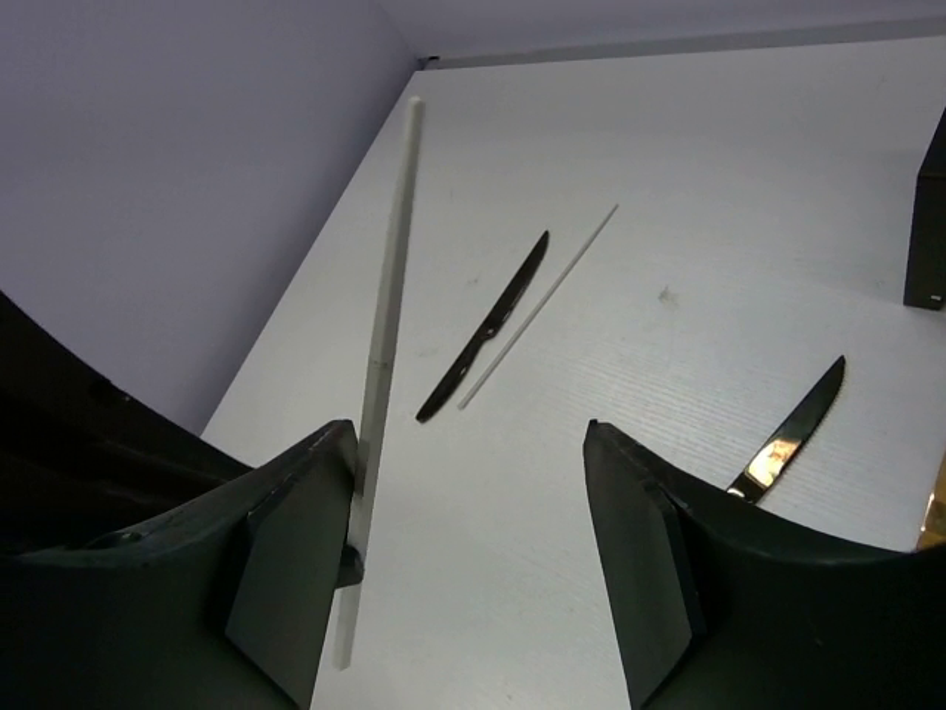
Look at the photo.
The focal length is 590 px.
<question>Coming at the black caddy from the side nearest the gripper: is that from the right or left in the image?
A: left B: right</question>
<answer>A: left</answer>
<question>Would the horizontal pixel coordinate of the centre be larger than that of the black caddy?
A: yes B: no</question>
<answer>B: no</answer>
